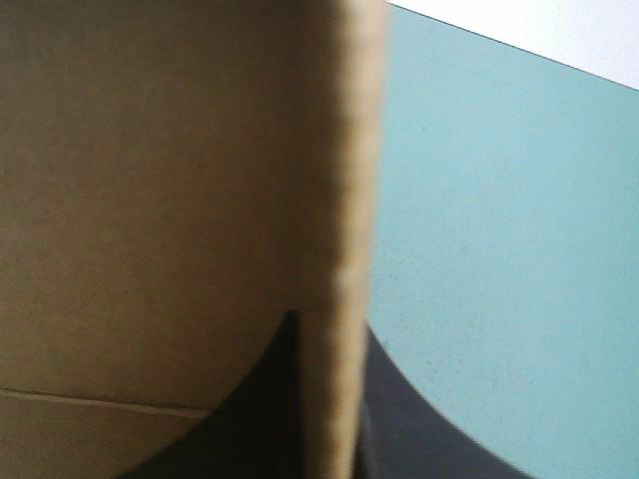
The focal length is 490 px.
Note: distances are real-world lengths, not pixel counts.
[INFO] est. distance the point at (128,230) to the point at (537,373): 37.9 cm
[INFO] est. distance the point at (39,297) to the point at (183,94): 9.7 cm
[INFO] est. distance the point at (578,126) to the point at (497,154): 11.2 cm
